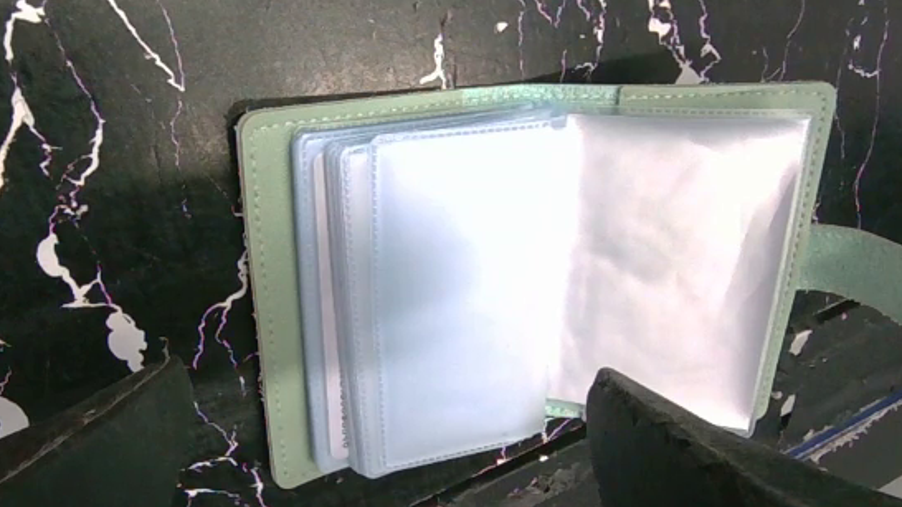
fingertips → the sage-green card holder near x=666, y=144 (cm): 9.7
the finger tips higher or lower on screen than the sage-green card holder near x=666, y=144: lower
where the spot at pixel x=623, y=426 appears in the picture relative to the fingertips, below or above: below
